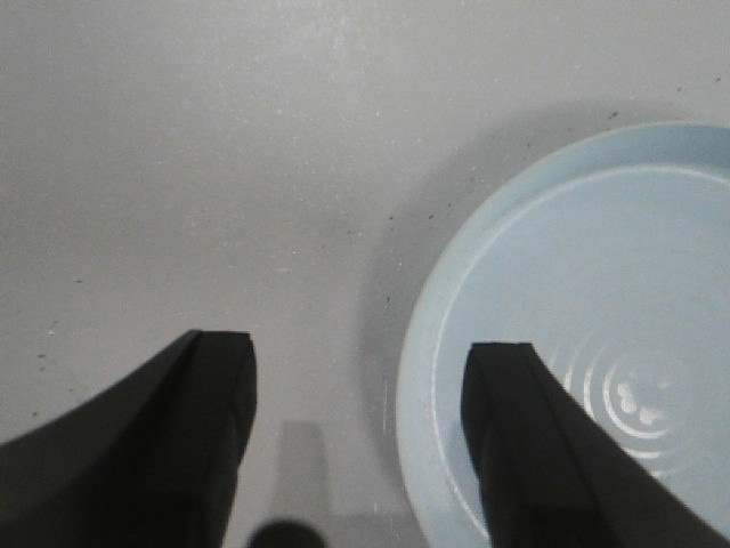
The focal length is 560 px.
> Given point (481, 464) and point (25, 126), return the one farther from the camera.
point (25, 126)
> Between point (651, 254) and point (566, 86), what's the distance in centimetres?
roughly 6.7 centimeters
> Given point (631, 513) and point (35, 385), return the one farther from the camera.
point (35, 385)
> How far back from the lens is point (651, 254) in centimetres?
roughly 20.0 centimeters
